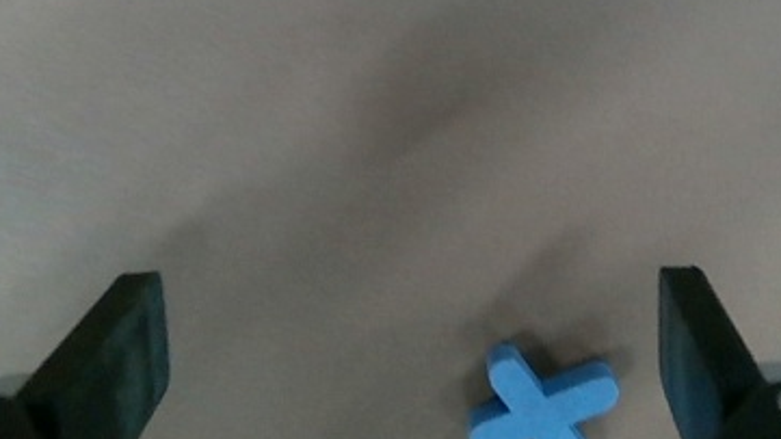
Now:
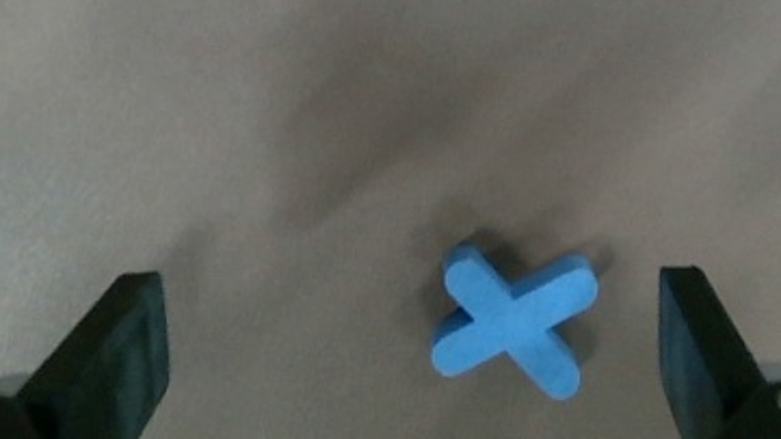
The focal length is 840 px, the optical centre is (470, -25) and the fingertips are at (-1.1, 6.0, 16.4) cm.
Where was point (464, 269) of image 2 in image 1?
[506, 367]
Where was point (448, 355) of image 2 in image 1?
out of view
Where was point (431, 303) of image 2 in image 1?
[472, 391]
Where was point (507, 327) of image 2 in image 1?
[537, 420]
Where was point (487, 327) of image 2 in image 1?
[520, 418]
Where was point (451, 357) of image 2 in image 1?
out of view
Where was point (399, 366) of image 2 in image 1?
out of view
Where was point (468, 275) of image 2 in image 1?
[509, 372]
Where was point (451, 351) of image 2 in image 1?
[486, 435]
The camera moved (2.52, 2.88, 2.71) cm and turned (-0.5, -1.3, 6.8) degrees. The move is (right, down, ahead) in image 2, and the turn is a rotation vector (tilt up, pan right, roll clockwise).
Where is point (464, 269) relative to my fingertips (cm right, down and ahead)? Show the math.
In image 1: (506, 367)
Lens distortion: small
Without the rotation = (506, 367) rotated by (0.5, 1.3, -6.8) degrees = (571, 351)
Shift in x = 571 - 464 = 107 px
Pixels from centre = 571 - 470 = 101 px
Depth = (focal length × move right - pixels from centre × move ahead) / shift = (840 × 2.52 - 101 × 2.71) / 107 = (2116.8 - 273.71) / 107 = 1843.09 / 107 = 17.2 cm
Right of the camera = (x - centre x) × depth / focal length = (464 - 470) × 17.2 / 840 = -0.1 cm
Down from the camera = (y - centre y) × depth / focal length = (269 - (-25)) × 17.2 / 840 = 6.0 cm
From the fingertips = (right, down, depth) - fingertips = (-0.1, 6.0, 17.2) - (-1.1, 6.0, 16.4) = (1.0, 0.0, 0.8) cm
Would closing now pinch that exact spot? maybe
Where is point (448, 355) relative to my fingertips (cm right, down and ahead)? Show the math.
In image 1: out of view, so can't triangulate
Depth by eye ≈ 17.1 cm
Right of the camera = (x - centre x) × depth / focal length = (448 - 470) × 17.1 / 840 = -0.4 cm
Down from the camera = (y - centre y) × depth / focal length = (355 - (-25)) × 17.1 / 840 = 7.7 cm
From the fingertips = (right, down, depth) - fingertips = (-0.4, 7.7, 17.1) - (-1.1, 6.0, 16.4) = (0.7, 1.7, 0.7) cm
Would closing now pinch that exact spot? no
